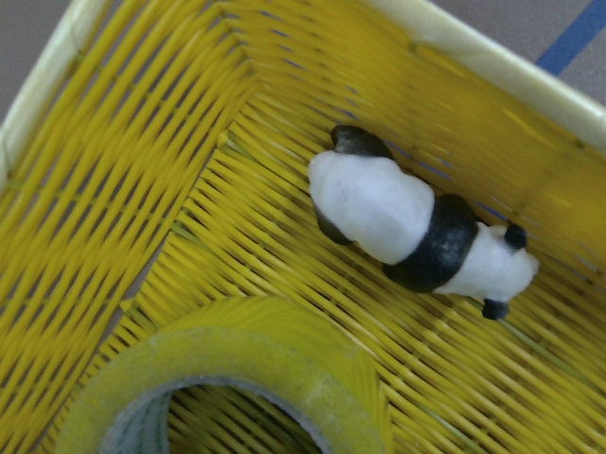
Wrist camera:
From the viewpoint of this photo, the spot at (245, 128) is 183 mm away.
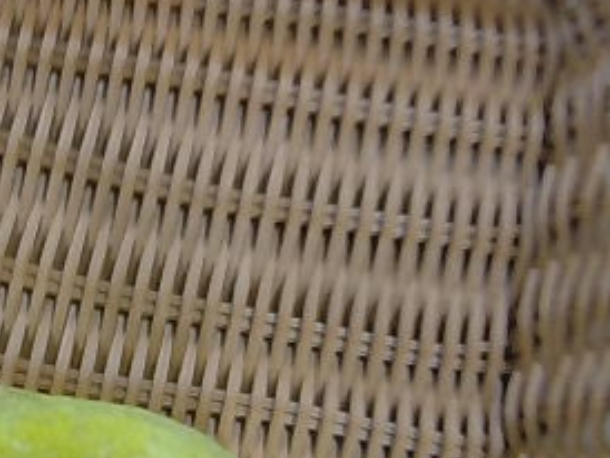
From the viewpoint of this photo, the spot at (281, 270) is 231 mm away.
